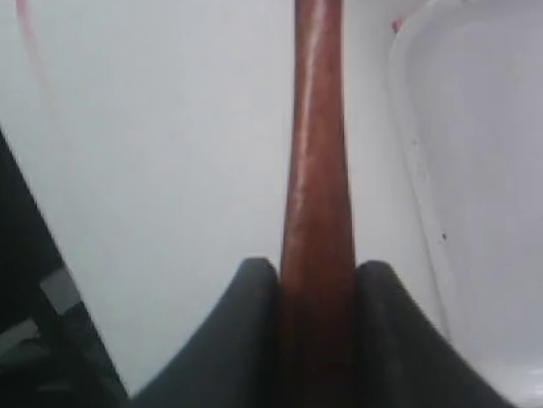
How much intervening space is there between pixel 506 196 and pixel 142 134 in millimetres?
153

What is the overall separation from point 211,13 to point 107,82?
5.0cm

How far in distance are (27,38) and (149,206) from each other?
8.1cm

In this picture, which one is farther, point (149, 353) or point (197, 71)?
point (149, 353)

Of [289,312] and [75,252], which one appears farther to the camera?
[75,252]

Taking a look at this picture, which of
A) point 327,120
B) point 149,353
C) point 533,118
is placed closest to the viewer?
point 327,120

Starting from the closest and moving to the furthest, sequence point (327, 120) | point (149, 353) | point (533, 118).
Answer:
1. point (327, 120)
2. point (533, 118)
3. point (149, 353)

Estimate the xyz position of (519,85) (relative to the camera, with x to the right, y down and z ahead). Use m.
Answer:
(0.099, -0.047, 0.253)

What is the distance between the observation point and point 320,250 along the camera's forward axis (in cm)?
10.6

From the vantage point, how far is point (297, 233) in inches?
4.21

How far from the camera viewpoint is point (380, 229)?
27.6 cm

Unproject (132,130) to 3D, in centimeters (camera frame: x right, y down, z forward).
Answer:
(-5.6, -3.0, 26.8)

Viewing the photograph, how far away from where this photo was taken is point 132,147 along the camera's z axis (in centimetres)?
27.1

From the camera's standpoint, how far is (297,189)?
107 mm

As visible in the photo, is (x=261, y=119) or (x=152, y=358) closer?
(x=261, y=119)

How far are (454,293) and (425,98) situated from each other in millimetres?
88

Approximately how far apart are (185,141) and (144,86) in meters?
0.027

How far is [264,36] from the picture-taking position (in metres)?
0.253

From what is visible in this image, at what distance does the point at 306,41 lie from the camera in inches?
4.14

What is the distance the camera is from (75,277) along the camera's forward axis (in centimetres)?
29.2

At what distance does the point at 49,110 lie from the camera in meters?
0.268

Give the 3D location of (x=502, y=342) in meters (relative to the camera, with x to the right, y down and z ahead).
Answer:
(0.104, 0.062, 0.291)

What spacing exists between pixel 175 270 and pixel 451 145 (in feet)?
0.423
